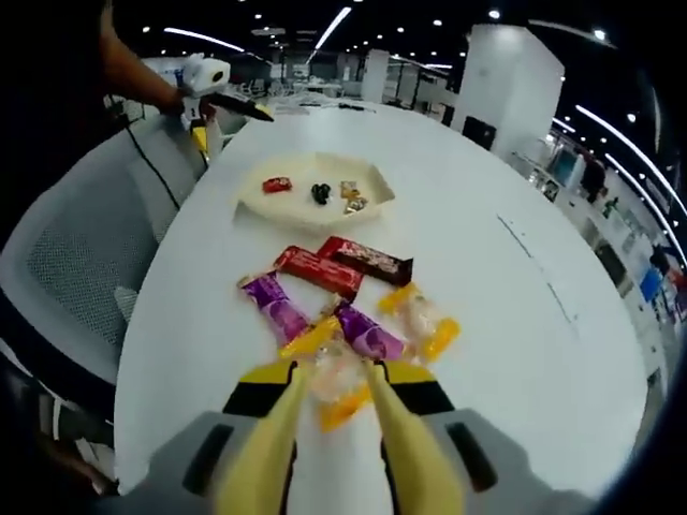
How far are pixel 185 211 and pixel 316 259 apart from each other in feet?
0.73

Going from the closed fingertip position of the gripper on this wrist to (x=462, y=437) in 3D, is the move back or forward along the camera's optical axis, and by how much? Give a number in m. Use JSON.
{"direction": "back", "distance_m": 0.083}

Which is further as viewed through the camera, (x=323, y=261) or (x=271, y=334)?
(x=323, y=261)

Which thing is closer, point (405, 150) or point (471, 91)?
point (405, 150)

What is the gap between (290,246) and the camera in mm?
233

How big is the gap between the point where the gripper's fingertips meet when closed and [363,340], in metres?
0.03

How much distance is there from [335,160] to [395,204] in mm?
133

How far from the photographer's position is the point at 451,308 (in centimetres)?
20.9

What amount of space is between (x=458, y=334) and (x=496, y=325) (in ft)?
0.20

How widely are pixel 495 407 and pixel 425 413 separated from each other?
0.15 m

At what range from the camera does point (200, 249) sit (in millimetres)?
225

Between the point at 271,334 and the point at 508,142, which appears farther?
the point at 508,142

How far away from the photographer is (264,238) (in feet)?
0.81

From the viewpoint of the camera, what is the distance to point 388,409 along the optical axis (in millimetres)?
68

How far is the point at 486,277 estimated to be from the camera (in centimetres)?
24.7

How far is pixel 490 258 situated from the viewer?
274 mm

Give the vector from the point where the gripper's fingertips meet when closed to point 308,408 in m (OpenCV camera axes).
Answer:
(-0.032, 0.047, 0.007)

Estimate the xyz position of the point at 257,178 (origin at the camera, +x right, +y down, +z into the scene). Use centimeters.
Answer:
(-12.2, -12.8, 30.7)

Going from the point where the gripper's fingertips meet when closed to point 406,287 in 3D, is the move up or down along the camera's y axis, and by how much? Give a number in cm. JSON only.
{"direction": "up", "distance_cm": 3.3}

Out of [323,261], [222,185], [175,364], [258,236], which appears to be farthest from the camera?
[222,185]

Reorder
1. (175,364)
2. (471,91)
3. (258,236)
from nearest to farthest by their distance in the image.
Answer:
(175,364) < (258,236) < (471,91)

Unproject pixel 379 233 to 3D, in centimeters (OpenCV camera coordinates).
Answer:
(5.1, -3.8, 27.7)

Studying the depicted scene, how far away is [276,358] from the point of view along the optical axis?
0.16 metres

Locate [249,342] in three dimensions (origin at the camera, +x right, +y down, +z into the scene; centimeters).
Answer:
(-7.1, 6.4, 16.4)

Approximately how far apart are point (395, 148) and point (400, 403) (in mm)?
629

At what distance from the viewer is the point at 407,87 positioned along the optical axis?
460.4cm

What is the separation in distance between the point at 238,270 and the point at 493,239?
37.1 cm
